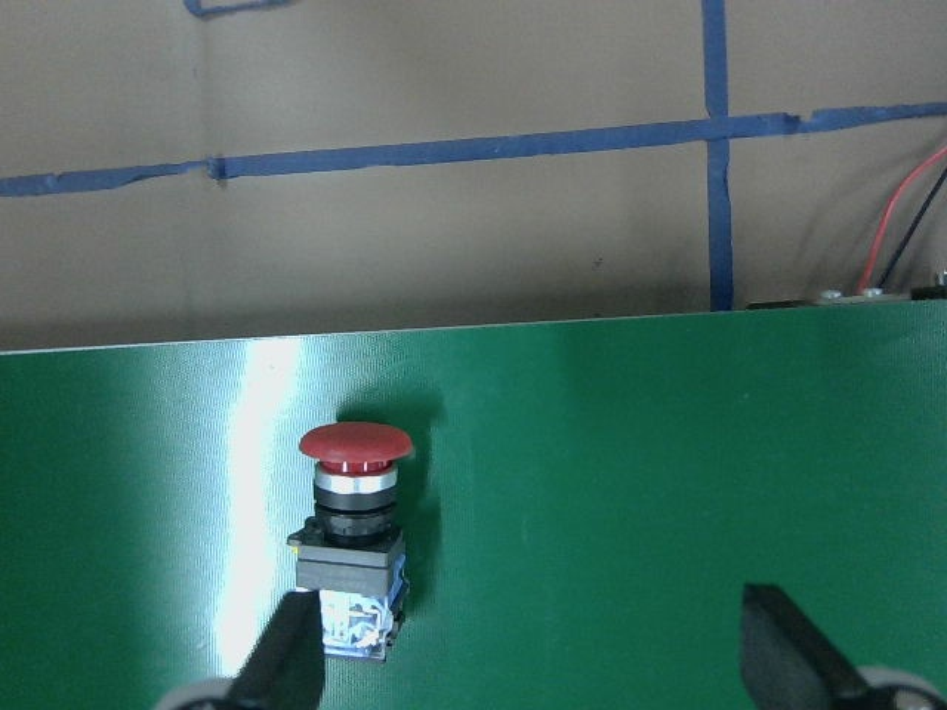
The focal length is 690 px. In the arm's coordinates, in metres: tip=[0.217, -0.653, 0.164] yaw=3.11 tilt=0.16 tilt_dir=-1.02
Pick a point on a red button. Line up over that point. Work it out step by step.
Red button: pixel (349, 447)
Where the gripper would land: (532, 512)
Error right in the image ≈ -0.064 m
Error up in the image ≈ 0.027 m
Image right, in the arm's axes = (cos(yaw), sin(yaw)) = (cos(3.11), sin(3.11)) = (-1.000, 0.032)
Image up, in the arm's axes = (-sin(yaw), cos(yaw)) = (-0.032, -1.000)
Move = error right * image right + error up * image up = -0.064 * (-1.000, 0.032) + 0.027 * (-0.032, -1.000) = (0.063, -0.029) m
New position = tip + move = (0.217, -0.653) + (0.063, -0.029) = (0.280, -0.682) m
Distance to move = sqrt(0.063^2 + (-0.029)^2) = 0.069 m
Lined up before moving (within 0.02 m)? 0.069 >= 0.02, so no
